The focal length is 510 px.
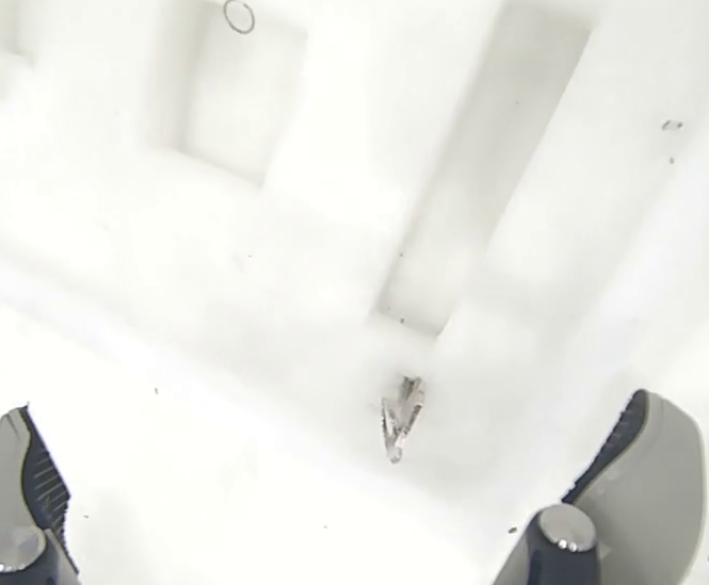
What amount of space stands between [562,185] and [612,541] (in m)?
0.097

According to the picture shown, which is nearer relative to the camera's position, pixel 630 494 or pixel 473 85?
pixel 630 494

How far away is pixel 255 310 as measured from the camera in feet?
0.583

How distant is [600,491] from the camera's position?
0.084 meters

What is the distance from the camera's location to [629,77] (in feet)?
0.451

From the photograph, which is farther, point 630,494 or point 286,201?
point 286,201

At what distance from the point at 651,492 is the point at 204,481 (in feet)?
0.700

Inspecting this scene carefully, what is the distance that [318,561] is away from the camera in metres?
0.233

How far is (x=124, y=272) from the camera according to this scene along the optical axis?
7.40 inches

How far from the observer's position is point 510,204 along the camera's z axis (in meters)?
0.152

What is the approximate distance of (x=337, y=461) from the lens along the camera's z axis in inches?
8.61

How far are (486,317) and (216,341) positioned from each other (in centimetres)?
9.4

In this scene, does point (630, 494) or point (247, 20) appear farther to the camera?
point (247, 20)

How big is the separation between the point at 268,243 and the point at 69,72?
94 mm

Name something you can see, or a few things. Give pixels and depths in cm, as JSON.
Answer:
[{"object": "tray", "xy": [71, 263], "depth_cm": 19.3}, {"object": "long pocket", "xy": [487, 157], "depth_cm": 15.2}, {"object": "key", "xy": [401, 413], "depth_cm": 16.9}]

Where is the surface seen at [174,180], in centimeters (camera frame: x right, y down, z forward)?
(-6.3, -3.9, 17.8)

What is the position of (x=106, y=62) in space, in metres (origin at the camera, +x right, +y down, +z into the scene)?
(-0.085, -0.078, 0.177)

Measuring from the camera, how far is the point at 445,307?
16.2 cm
